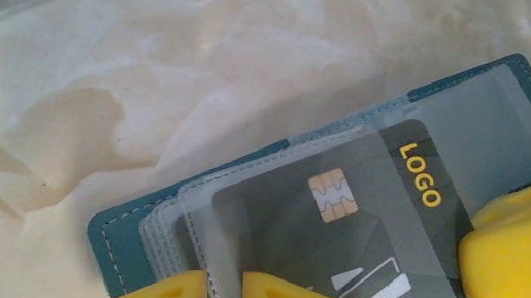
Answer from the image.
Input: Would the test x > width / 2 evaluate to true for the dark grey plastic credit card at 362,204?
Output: yes
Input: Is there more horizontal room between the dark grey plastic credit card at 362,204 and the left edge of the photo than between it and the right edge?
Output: yes
